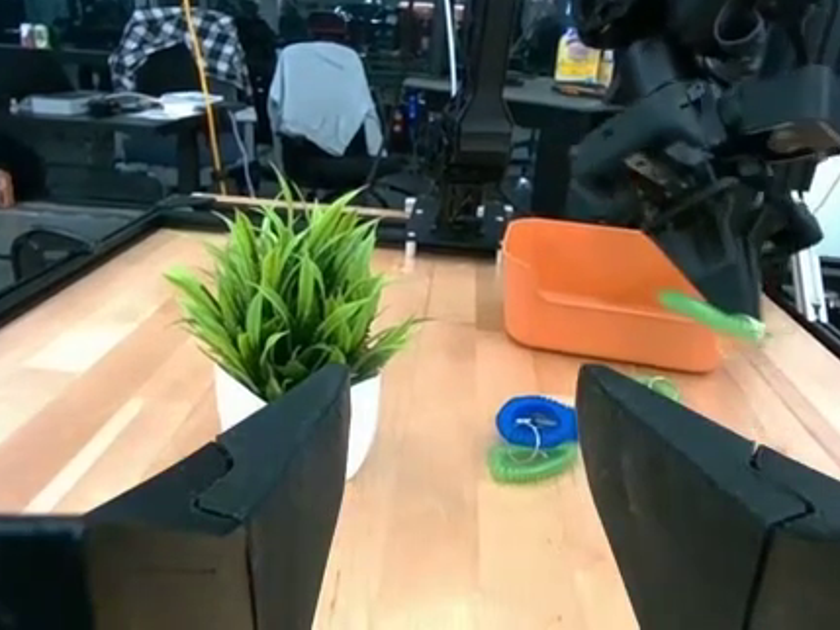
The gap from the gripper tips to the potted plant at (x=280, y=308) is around 19.6 centimeters.
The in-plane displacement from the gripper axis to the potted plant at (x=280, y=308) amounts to 7.0 centimeters to the left and 5.4 centimeters down.
